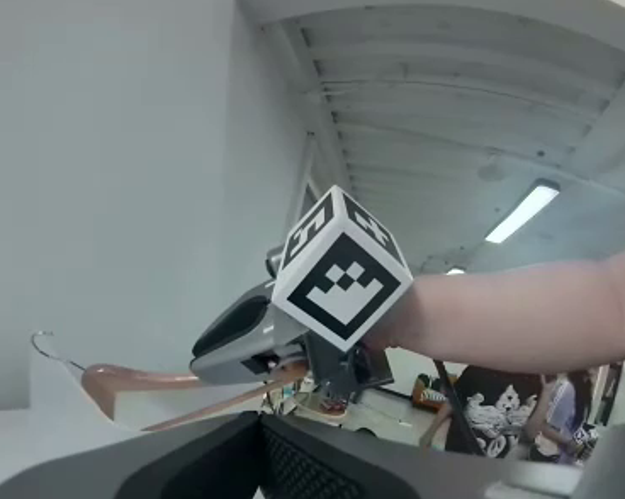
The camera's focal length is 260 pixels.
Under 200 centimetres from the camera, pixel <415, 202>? No.
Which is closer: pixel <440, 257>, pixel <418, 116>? Pixel <418, 116>.
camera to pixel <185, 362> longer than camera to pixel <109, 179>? Yes.
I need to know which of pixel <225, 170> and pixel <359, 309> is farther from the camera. Pixel <225, 170>.
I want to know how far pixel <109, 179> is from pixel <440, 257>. 498.8 centimetres.
